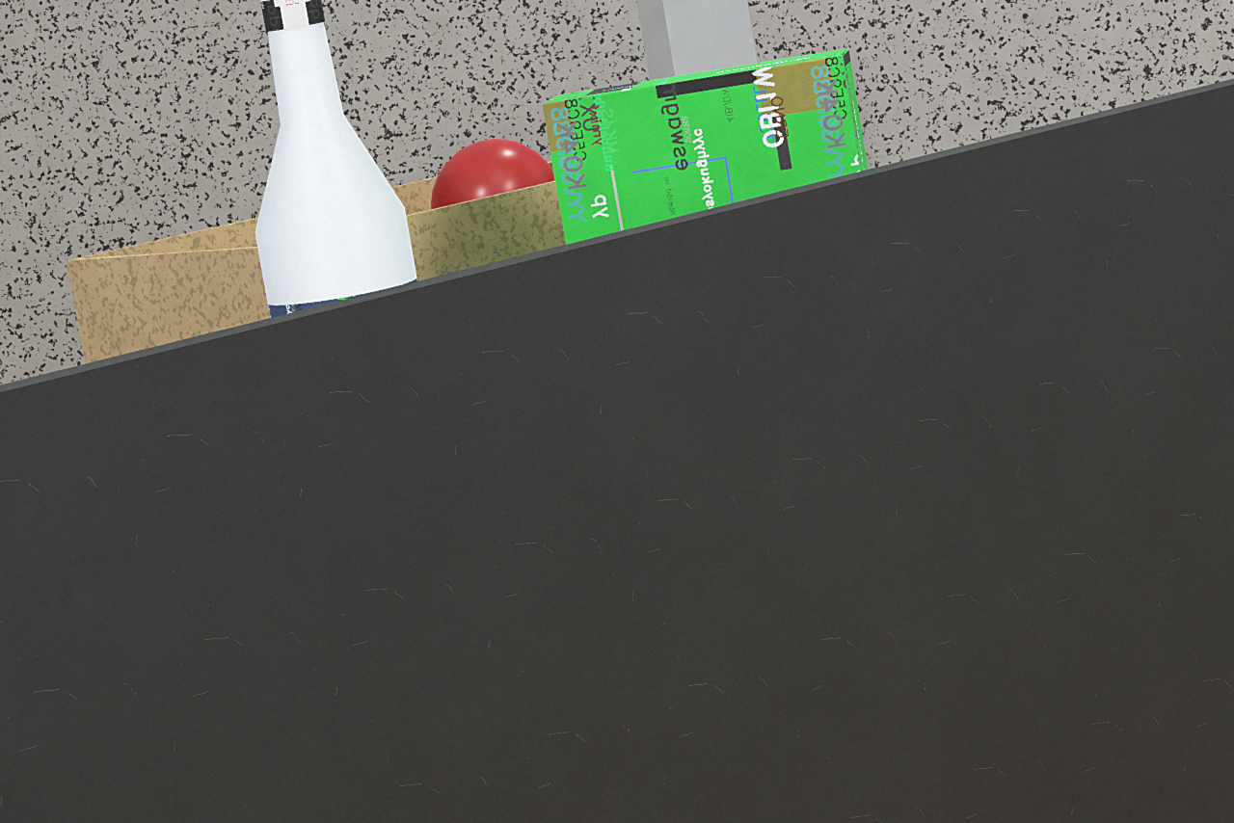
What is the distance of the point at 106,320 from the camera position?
94.34 inches

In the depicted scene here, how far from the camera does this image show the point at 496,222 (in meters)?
2.358

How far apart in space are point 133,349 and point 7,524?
3.232ft

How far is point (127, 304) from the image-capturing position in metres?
2.377

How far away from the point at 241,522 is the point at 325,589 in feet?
0.140

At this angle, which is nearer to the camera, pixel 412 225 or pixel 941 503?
pixel 941 503

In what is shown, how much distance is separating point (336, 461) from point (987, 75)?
333.5cm

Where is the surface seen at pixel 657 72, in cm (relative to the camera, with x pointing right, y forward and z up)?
(4.0, 421.0, 33.0)

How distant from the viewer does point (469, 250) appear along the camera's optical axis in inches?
92.35

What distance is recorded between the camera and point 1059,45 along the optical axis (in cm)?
474.8

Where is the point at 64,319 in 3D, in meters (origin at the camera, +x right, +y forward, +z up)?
(-0.637, 4.980, 0.106)

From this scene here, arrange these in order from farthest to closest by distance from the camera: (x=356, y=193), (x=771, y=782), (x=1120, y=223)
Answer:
(x=356, y=193), (x=1120, y=223), (x=771, y=782)

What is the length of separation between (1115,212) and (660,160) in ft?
1.654

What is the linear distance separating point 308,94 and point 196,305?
0.737 ft

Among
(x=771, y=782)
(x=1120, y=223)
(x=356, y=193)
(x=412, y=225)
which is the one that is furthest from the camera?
(x=412, y=225)

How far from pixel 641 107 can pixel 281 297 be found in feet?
0.724

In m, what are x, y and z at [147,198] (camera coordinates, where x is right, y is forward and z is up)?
(-0.537, 4.942, 0.244)

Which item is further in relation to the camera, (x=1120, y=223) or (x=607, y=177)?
(x=607, y=177)

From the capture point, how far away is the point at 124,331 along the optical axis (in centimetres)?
238.5

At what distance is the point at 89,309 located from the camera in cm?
240.7

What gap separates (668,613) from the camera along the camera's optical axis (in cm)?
159.4

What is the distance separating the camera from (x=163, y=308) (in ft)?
7.717
